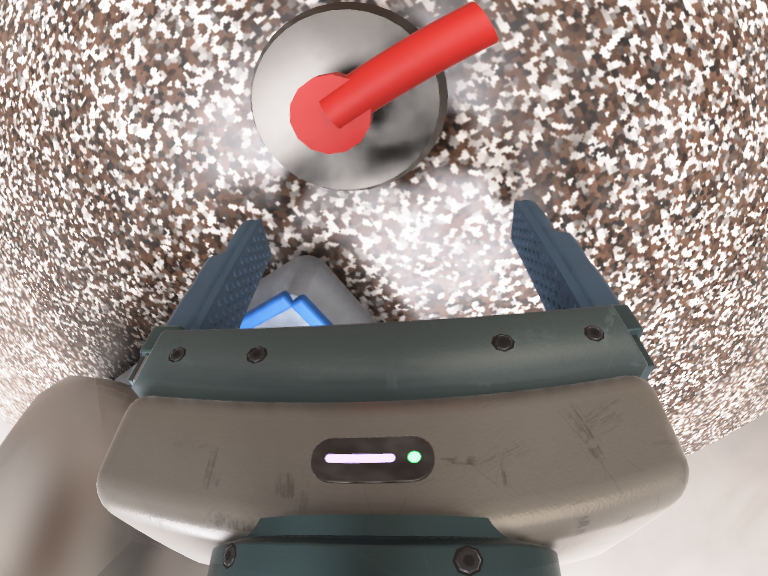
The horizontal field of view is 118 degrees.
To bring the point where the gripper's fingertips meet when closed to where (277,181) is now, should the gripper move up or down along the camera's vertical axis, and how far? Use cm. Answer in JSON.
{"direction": "up", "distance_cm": 2.5}

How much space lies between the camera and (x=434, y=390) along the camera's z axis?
64 mm

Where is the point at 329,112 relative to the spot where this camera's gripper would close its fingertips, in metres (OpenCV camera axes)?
(-0.019, -0.030, -0.051)

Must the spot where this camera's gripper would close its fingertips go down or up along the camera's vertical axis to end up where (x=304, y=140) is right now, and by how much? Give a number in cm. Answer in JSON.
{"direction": "up", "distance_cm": 2.4}

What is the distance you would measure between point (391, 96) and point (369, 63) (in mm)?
13

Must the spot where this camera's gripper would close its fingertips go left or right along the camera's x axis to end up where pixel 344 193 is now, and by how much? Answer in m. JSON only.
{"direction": "left", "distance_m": 0.021}

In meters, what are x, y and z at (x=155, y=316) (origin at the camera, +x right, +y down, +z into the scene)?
(-0.168, 0.021, 0.239)

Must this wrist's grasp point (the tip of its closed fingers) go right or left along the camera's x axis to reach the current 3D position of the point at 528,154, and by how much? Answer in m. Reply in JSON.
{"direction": "right", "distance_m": 0.065}

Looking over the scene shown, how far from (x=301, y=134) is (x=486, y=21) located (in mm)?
71

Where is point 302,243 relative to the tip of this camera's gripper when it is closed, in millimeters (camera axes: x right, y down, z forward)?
(-45, 3, 33)

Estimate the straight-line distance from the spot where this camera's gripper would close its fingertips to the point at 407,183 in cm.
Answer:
2.6

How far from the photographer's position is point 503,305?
0.694 feet

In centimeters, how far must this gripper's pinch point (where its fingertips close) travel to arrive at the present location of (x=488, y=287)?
7.6

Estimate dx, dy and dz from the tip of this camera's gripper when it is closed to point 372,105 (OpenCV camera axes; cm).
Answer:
(-0.5, -3.2, -5.1)

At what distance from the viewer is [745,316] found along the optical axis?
7.99 inches

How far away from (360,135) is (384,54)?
1.13 inches

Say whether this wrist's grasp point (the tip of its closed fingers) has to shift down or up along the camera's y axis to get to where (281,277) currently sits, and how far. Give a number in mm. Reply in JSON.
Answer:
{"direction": "down", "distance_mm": 22}

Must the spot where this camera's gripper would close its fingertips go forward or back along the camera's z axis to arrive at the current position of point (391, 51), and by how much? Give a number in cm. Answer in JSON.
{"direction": "back", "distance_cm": 6.2}

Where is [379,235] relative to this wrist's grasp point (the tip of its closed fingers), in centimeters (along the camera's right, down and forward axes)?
(-0.4, 0.0, 2.7)

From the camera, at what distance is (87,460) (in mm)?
149
